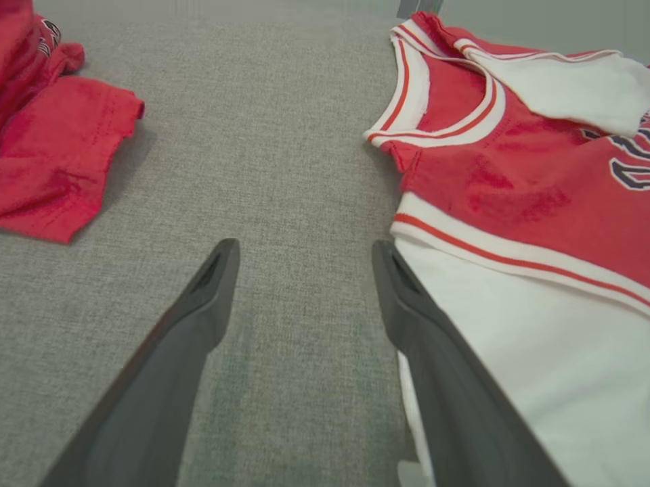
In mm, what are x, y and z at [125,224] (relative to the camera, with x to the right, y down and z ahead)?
(-95, -9, 148)

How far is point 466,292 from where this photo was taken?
148 millimetres

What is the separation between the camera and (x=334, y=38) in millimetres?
264

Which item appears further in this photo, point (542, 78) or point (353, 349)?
point (542, 78)

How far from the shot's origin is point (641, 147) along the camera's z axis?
0.21 meters

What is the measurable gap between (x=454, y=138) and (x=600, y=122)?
0.331 feet

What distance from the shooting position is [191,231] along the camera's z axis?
15.1 cm

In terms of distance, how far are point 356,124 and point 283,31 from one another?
12.6cm

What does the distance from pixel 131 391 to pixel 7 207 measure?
133mm

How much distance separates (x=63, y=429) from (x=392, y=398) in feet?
0.40

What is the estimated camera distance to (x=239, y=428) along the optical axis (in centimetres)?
11.9

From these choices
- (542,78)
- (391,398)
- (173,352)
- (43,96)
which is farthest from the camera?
(542,78)

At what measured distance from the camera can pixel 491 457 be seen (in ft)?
0.18

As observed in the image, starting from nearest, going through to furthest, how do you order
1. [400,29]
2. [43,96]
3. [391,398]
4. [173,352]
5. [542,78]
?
[173,352], [391,398], [43,96], [542,78], [400,29]

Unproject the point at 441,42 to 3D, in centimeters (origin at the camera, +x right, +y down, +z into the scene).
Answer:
(9.3, -16.0, 26.2)

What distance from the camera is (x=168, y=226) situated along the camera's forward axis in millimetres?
151

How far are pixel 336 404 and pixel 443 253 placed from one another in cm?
7.9

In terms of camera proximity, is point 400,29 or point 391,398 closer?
point 391,398

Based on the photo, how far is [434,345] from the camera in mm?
72

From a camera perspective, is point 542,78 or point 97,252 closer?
point 97,252

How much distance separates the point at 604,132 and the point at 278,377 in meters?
0.24

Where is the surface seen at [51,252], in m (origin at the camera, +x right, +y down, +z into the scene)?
(-0.123, 0.004, 0.136)

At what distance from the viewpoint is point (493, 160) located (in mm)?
171
